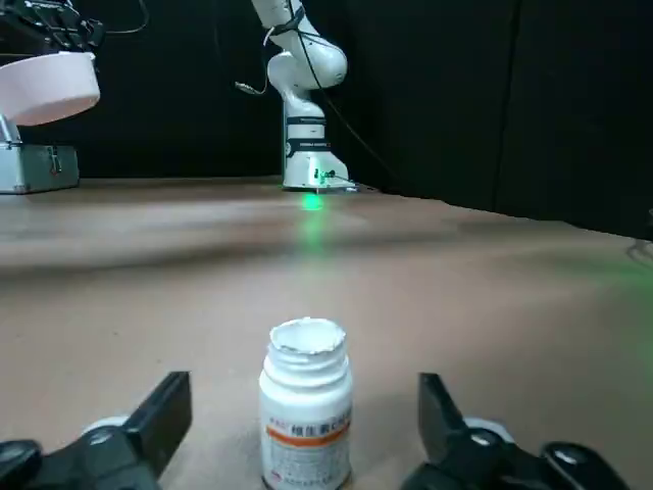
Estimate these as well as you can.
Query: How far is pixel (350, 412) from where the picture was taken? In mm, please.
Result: 140
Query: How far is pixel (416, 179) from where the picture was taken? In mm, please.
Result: 1035
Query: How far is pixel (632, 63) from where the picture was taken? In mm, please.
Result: 563
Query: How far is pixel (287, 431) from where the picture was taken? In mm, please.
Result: 130
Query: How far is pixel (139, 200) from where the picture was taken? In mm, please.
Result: 893
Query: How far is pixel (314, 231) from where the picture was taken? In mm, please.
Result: 586
